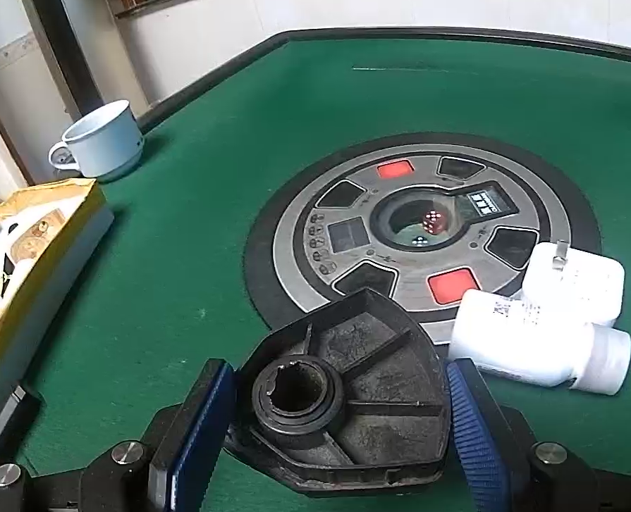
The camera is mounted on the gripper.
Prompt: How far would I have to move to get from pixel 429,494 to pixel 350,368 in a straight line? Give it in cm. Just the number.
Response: 7.7

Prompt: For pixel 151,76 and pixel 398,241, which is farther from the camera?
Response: pixel 151,76

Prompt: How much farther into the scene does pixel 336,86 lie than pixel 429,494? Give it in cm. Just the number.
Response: 32.4

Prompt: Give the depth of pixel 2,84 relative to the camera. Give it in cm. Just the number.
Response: 147.4

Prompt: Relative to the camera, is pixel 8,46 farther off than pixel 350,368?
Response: yes

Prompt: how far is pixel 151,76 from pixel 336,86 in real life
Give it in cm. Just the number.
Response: 172.0

